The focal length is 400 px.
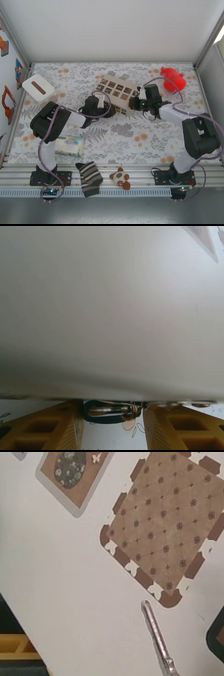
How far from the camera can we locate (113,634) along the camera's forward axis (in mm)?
121

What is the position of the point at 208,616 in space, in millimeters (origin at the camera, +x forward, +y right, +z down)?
(98, 24, 13)

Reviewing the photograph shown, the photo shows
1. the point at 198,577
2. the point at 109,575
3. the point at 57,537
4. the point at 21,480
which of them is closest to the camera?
the point at 198,577

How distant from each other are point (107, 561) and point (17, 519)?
2.22 inches

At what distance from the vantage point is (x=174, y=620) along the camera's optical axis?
10.6cm

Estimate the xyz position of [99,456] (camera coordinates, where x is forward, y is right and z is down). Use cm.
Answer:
(13.7, -0.4, -3.6)

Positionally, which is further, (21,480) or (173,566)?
(21,480)

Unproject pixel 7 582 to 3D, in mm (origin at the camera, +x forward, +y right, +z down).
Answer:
(168, -40, 7)

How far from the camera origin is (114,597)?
0.405ft

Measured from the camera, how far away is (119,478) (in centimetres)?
12.9

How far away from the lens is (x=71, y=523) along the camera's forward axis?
0.14 meters

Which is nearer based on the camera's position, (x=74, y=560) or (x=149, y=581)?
(x=149, y=581)

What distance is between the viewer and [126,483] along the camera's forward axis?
12.6 centimetres

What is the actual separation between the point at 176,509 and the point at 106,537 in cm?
2.7

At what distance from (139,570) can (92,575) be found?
0.02 metres

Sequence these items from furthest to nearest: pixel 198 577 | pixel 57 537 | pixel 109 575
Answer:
1. pixel 57 537
2. pixel 109 575
3. pixel 198 577

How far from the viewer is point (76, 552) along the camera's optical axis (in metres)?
0.14

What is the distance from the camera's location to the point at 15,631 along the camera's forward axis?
21.7cm

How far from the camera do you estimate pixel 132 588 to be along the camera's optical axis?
0.389ft

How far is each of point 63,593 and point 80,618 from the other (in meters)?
0.01

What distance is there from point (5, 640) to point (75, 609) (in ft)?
0.17

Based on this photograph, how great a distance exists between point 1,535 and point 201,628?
10.6cm
